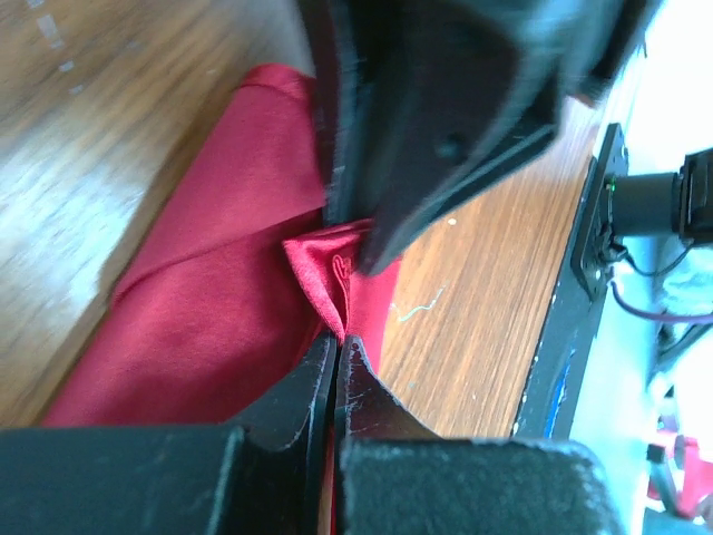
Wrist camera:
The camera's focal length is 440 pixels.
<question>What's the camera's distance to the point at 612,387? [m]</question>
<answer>about 0.514 m</answer>
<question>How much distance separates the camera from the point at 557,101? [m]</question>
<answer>about 0.109 m</answer>
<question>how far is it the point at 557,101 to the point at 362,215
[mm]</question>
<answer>about 72 mm</answer>
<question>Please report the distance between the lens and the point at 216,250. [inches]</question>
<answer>about 5.0 in</answer>
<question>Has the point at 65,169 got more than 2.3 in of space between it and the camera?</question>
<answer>yes</answer>
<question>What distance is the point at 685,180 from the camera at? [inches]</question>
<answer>about 15.2 in</answer>
